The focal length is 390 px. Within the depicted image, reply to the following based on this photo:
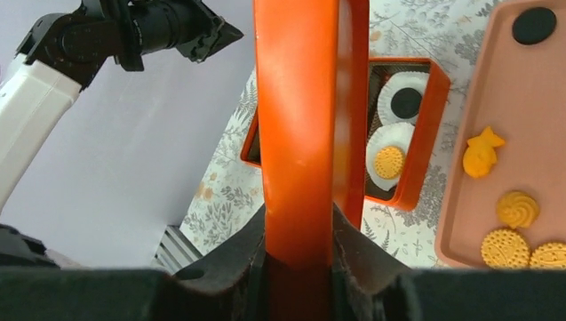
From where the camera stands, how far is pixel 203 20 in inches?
19.91

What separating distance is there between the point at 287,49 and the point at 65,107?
402 millimetres

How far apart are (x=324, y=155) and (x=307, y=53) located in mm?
21

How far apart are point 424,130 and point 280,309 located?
1.459ft

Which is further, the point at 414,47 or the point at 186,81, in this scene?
the point at 186,81

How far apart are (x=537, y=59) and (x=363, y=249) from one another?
0.470 metres

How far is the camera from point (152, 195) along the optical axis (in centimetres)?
84.6

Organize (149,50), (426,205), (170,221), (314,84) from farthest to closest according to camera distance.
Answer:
(170,221), (426,205), (149,50), (314,84)

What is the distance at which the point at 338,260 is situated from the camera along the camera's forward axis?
0.277 feet

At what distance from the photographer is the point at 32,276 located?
3.5 cm

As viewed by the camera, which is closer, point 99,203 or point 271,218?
point 271,218

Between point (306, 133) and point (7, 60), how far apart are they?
69.8 centimetres

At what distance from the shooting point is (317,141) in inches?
3.16

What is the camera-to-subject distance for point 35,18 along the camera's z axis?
610 millimetres

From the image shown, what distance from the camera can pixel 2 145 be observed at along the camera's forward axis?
0.378 metres

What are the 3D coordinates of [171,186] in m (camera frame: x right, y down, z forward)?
(-0.245, 0.057, 0.868)

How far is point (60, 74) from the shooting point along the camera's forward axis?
0.395 m

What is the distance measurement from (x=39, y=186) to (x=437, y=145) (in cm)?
67.3

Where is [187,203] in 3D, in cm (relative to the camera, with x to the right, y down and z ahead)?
(-22.1, 9.9, 90.7)

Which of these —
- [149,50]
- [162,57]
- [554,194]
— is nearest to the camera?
[554,194]

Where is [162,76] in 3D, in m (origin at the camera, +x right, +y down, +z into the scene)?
(-0.238, -0.166, 0.767)

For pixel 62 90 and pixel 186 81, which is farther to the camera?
pixel 186 81

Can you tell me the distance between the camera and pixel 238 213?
74.6cm
